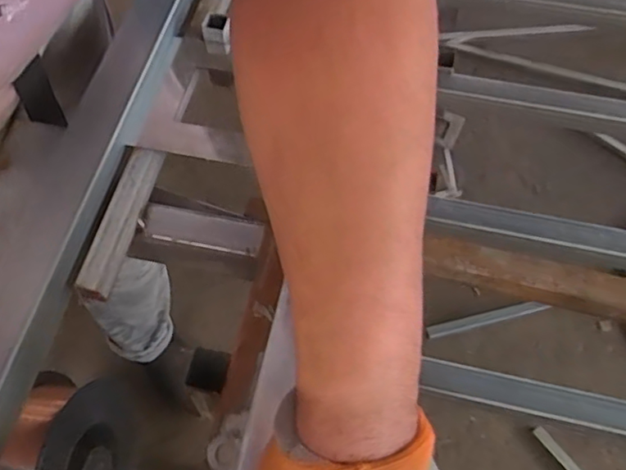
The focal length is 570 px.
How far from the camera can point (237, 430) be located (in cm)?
36.4

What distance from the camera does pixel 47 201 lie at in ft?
1.324

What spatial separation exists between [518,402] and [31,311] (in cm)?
31.3

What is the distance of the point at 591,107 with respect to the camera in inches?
52.14

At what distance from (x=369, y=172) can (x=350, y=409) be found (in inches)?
4.21

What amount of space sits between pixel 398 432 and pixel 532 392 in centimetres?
14.6

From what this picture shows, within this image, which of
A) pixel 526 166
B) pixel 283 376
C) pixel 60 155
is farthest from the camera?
pixel 526 166

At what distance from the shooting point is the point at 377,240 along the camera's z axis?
26.1 centimetres

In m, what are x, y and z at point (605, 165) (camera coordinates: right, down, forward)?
(0.661, -0.156, 1.335)

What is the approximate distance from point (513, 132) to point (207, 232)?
1197mm

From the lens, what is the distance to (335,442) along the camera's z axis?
24.1 centimetres

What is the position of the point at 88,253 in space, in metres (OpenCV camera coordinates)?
(-0.160, 0.013, 0.398)

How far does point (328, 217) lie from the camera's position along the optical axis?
265 mm

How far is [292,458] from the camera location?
0.798ft

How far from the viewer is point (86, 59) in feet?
1.705

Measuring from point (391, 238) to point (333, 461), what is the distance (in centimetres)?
10.1

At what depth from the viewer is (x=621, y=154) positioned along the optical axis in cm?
131.4

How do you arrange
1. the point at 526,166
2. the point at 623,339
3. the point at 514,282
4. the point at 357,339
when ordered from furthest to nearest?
the point at 526,166, the point at 623,339, the point at 514,282, the point at 357,339

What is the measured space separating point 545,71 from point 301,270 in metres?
1.336

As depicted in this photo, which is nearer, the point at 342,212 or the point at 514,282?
the point at 342,212

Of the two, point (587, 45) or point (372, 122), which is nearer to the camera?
point (372, 122)

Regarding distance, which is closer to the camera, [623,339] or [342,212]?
[342,212]

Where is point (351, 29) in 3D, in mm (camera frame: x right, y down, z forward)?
(18, -95, 271)
